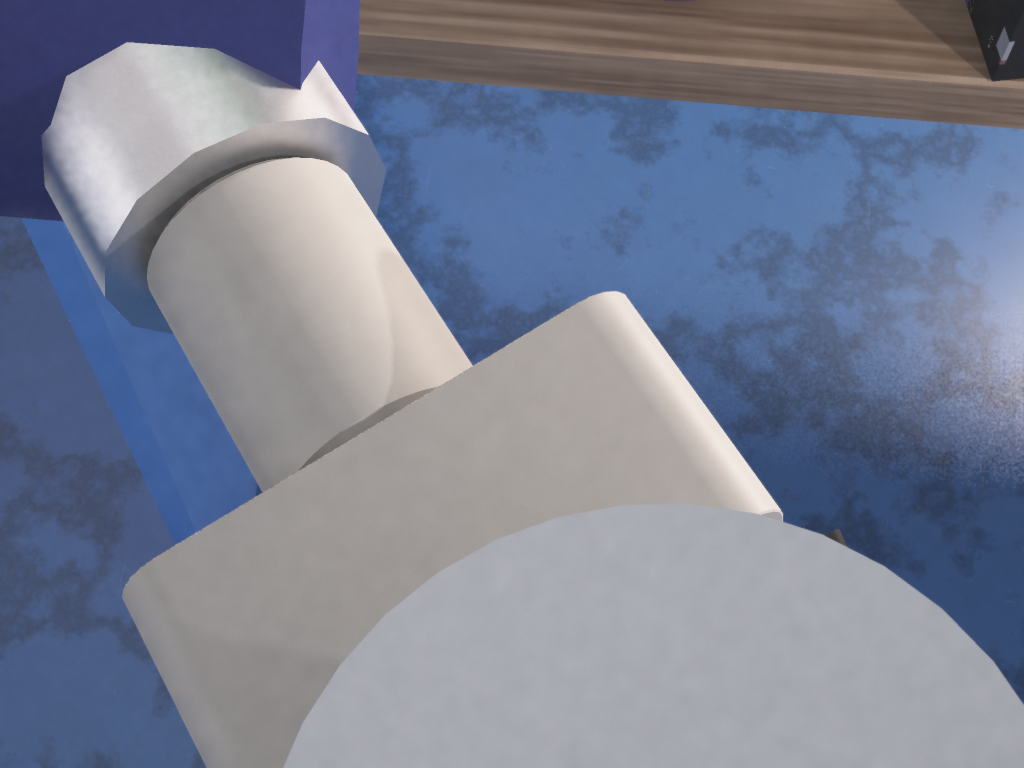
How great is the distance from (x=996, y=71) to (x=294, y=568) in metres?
0.42

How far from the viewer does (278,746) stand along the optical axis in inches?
12.32

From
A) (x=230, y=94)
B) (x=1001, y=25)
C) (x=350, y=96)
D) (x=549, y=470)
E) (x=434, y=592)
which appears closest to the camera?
(x=434, y=592)

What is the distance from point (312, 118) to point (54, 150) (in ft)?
0.21

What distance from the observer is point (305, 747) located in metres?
0.18

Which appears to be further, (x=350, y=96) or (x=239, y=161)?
(x=350, y=96)

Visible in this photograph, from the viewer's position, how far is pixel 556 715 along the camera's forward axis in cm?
17.9

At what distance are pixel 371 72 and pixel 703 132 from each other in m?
0.91

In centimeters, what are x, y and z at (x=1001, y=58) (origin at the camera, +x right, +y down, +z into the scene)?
(19.0, -12.6, 63.1)

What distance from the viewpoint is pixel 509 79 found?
670 mm

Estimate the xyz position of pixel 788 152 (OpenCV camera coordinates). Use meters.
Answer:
(0.261, -0.218, 1.531)

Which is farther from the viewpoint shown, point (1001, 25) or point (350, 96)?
point (1001, 25)

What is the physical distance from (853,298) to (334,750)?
1326mm

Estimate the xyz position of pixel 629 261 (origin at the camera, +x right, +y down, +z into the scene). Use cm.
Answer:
(10.7, -11.1, 147.5)

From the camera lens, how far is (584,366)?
1.102 ft

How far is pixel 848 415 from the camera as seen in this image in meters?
1.41

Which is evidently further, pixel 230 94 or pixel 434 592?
pixel 230 94

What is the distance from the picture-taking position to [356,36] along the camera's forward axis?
1.517 ft

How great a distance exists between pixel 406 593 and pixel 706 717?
0.15 m

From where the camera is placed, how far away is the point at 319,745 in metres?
0.18

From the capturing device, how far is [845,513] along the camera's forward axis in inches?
53.79

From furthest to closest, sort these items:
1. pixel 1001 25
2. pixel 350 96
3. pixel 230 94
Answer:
pixel 1001 25, pixel 350 96, pixel 230 94

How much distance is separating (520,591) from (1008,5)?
0.50 metres
